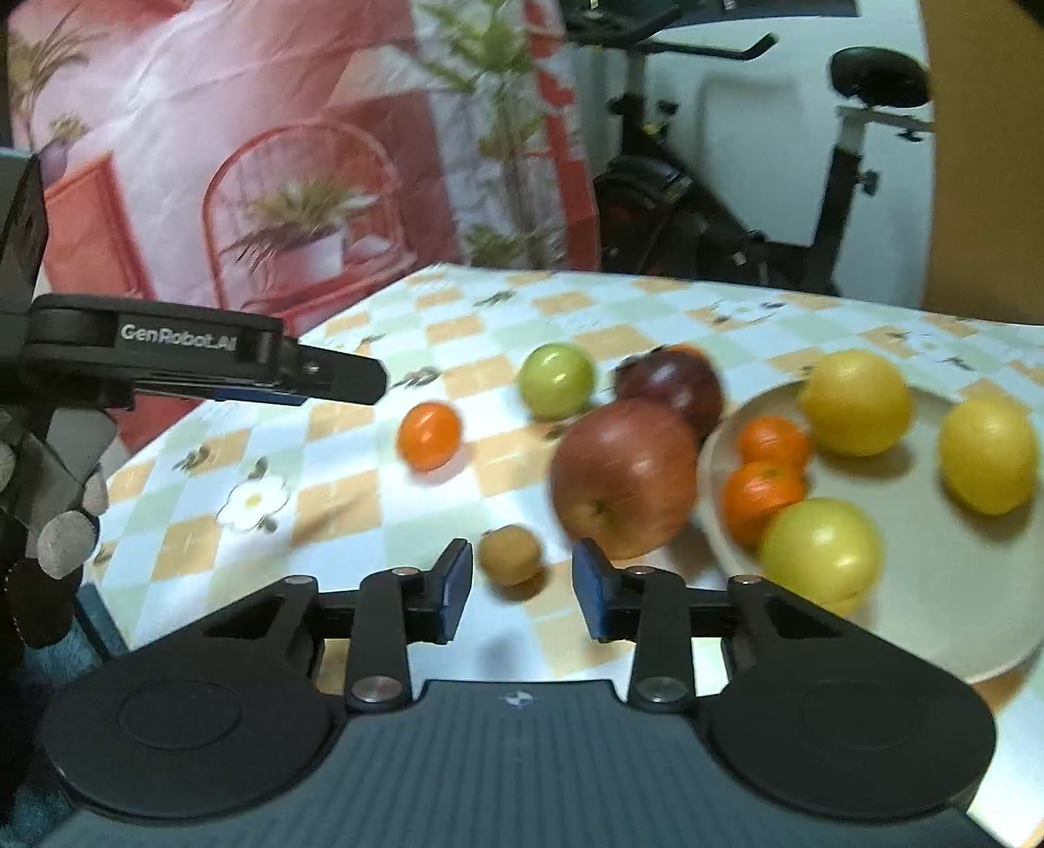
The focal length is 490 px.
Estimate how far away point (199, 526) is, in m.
0.269
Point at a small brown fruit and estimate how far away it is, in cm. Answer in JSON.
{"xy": [511, 555], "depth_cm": 18.5}
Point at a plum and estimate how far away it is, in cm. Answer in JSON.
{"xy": [673, 385], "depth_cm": 22.1}
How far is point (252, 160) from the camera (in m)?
0.710
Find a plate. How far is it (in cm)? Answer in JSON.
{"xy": [914, 627], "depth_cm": 13.3}
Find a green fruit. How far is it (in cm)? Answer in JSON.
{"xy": [556, 380], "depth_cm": 27.9}
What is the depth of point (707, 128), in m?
1.150
